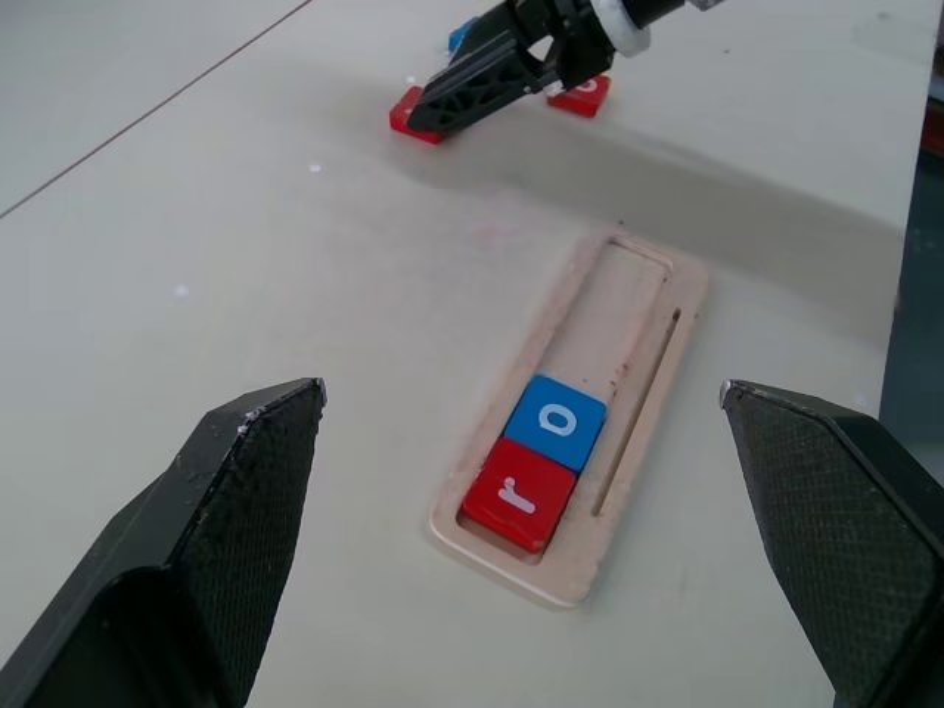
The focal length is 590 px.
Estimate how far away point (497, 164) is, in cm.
30.5
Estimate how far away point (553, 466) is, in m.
0.21
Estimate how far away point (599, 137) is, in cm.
32.5
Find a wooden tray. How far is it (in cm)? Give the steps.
Location: (645, 354)
Endpoints: (506, 377), (648, 443)
Apparent size = sqrt((648 - 506)**2 + (443 - 377)**2) = 157 px
True size ~ 6.0 cm
Depth = focal length * true size / apparent size = 590 * 6.0 / 157 = 22.5 cm
